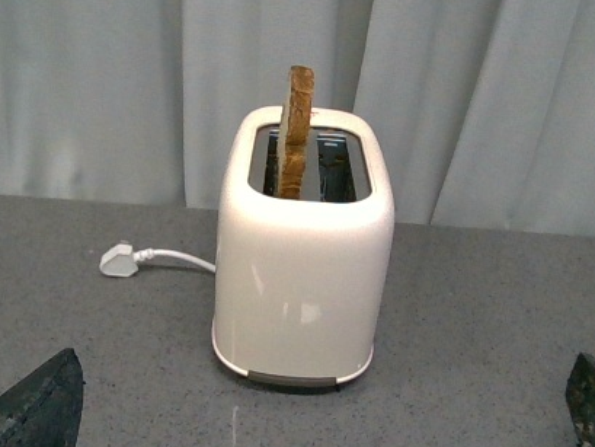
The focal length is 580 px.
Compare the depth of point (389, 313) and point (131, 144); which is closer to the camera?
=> Point (389, 313)
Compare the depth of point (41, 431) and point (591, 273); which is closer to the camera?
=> Point (41, 431)
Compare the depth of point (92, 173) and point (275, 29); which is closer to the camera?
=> Point (275, 29)
